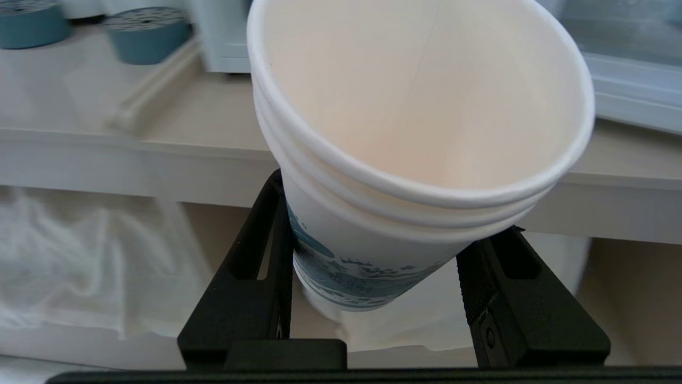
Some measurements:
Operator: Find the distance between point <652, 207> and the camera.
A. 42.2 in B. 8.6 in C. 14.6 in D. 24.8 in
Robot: C.
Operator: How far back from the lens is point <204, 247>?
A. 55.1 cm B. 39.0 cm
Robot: A.
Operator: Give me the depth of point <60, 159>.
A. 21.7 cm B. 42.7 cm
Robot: B.
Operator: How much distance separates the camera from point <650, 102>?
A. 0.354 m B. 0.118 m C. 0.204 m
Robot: A.
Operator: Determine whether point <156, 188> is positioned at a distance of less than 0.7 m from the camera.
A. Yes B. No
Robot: A.
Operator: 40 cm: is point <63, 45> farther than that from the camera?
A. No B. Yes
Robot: B.
